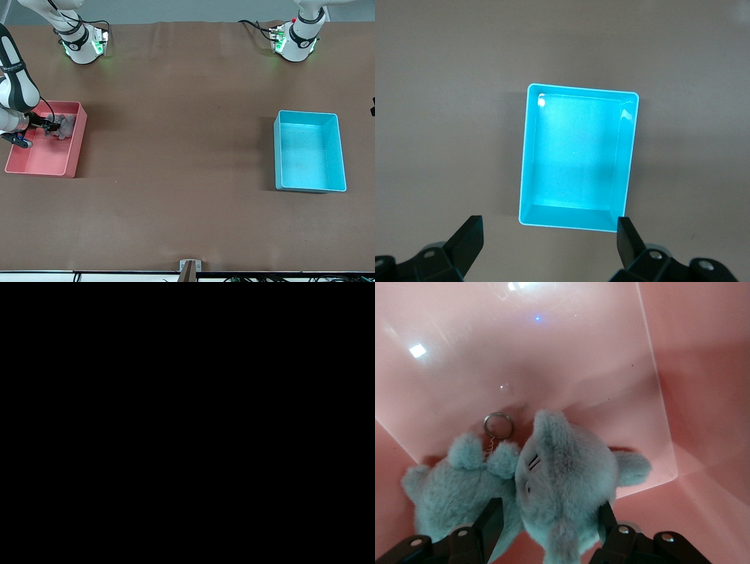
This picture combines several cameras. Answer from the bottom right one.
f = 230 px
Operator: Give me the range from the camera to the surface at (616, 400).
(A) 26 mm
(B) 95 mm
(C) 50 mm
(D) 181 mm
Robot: (D) 181 mm
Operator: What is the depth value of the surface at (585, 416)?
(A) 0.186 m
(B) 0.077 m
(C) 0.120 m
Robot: (A) 0.186 m
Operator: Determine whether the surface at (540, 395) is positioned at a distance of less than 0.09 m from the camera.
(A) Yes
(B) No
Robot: (B) No
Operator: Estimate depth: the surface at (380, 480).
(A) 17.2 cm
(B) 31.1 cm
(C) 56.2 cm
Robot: (A) 17.2 cm
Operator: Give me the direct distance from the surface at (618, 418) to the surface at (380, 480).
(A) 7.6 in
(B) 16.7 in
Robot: (A) 7.6 in
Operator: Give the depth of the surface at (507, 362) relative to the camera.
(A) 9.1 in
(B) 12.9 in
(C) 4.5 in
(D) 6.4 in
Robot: (D) 6.4 in
